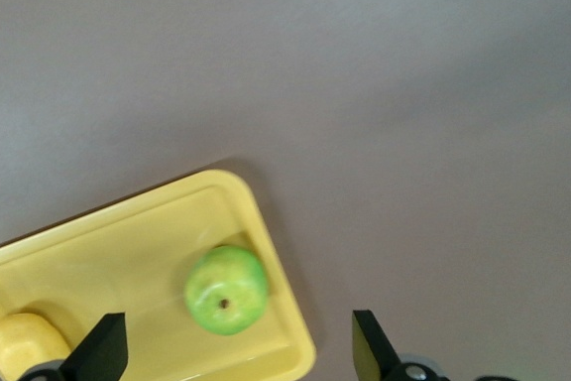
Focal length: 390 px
How broad is the apple at <226, 289>? Give it in centimetres. Digits only.
7.9
Give the depth of the tray at <115, 257> relative to the camera. Give it in centimetres. Digits only.
40.5
distance camera the potato at <25, 342>
Give it in centimetres. Digits only.
38.2
